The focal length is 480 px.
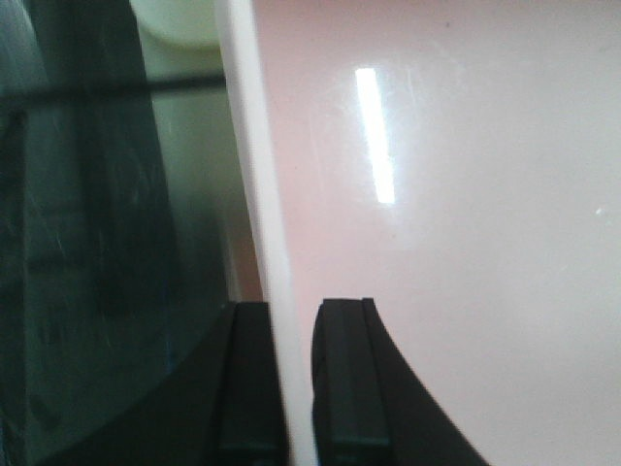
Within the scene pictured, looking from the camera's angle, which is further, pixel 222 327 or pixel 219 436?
pixel 222 327

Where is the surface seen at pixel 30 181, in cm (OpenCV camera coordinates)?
(-16.4, -1.8, 29.3)

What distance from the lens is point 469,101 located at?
20.2 centimetres

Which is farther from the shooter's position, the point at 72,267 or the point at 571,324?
the point at 72,267

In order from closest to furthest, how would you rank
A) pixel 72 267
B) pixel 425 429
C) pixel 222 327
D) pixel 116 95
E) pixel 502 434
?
pixel 425 429 → pixel 222 327 → pixel 502 434 → pixel 72 267 → pixel 116 95

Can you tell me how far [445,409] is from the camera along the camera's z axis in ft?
0.620

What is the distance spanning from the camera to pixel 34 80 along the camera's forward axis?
31.8 cm

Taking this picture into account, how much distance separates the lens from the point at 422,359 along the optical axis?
0.630ft

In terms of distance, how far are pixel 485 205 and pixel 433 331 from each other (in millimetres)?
56

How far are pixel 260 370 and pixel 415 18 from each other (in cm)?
16.9

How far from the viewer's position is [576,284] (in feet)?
0.654

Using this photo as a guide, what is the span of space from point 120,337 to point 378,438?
23.1 cm

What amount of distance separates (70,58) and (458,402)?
311 millimetres

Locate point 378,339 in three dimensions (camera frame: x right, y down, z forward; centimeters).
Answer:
(1.6, 2.5, 9.4)

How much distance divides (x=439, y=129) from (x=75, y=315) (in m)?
0.219

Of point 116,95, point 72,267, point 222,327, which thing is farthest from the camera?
point 116,95

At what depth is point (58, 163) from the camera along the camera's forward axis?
300 mm

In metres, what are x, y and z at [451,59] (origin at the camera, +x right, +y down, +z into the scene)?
(0.064, -0.064, 0.202)

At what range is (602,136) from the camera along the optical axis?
8.12 inches

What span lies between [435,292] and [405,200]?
40 mm

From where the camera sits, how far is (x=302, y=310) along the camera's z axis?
7.59 inches

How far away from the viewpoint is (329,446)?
71mm

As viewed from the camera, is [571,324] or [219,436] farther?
[571,324]
